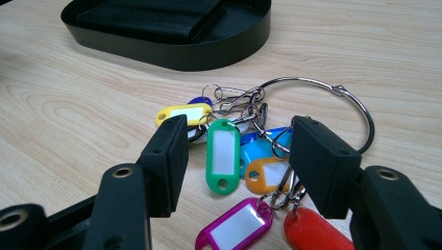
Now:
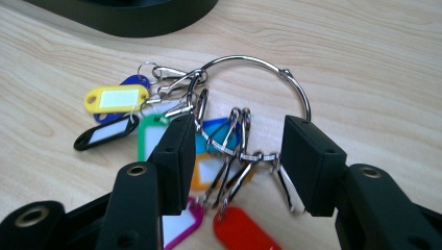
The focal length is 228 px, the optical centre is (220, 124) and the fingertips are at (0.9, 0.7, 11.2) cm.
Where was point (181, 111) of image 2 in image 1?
[244, 120]
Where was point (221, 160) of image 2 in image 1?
[285, 163]
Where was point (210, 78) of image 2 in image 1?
[266, 98]
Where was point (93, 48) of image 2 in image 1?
[162, 80]
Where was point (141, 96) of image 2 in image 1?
[205, 111]
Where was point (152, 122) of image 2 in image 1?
[220, 127]
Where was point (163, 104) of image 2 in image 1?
[226, 117]
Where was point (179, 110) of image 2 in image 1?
[243, 119]
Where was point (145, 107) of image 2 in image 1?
[210, 120]
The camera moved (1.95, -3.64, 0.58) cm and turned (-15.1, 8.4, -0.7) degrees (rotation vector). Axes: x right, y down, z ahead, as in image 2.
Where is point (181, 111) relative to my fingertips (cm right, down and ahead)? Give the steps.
Match in image 1: (244, 120)
Lens distortion: small
With the camera's turn undone = (244, 120) rotated by (15.1, -8.4, 0.7) degrees = (211, 58)
Disparity in y = 58 − 111 = -53 px
Pixels from centre = 58 − 124 = -66 px
Depth = (focal length × move down − pixels from centre × move ahead) ÷ disparity = (228 × (-3.64) − (-66) × 0.58) ÷ (-53) = (-829.92 − (-38.28)) ÷ (-53) = -791.64 ÷ (-53) = 14.9 cm
Right of the camera = (x − centre x) × depth ÷ focal length = (181 − 220) × 14.9 ÷ 228 = -2.5 cm
Down from the camera = (y − centre y) × depth ÷ focal length = (111 − 124) × 14.9 ÷ 228 = -0.8 cm
From the fingertips = (right, down, depth) − fingertips = (-2.5, -0.8, 14.9) − (0.9, 0.7, 11.2) = (-3.4, -1.5, 3.7) cm
Would the fingertips close on that exact spot? no
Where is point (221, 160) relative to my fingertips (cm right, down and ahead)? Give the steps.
Match in image 1: (285, 163)
Lens distortion: small
With the camera's turn undone = (285, 163) rotated by (15.1, -8.4, 0.7) degrees = (249, 103)
Disparity in y = 103 − 160 = -57 px
Pixels from centre = 103 − 124 = -21 px
Depth = (focal length × move down − pixels from centre × move ahead) ÷ disparity = (228 × (-3.64) − (-21) × 0.58) ÷ (-57) = (-829.92 − (-12.18)) ÷ (-57) = -817.74 ÷ (-57) = 14.3 cm
Right of the camera = (x − centre x) × depth ÷ focal length = (221 − 220) × 14.3 ÷ 228 = 0.1 cm
Down from the camera = (y − centre y) × depth ÷ focal length = (160 − 124) × 14.3 ÷ 228 = 2.3 cm
From the fingertips = (right, down, depth) − fingertips = (0.1, 2.3, 14.3) − (0.9, 0.7, 11.2) = (-0.8, 1.6, 3.1) cm
Would the fingertips close on that exact spot? no
